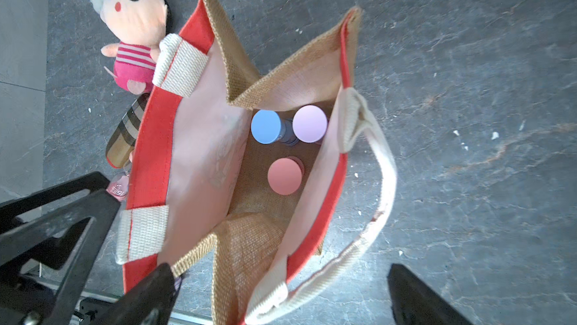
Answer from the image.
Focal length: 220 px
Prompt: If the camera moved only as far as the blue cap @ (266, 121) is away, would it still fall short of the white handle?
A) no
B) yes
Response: A) no

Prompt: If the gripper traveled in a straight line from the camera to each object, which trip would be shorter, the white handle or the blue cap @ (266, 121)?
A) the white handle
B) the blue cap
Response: A) the white handle

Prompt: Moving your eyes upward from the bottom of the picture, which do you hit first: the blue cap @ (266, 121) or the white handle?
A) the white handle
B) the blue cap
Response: A) the white handle

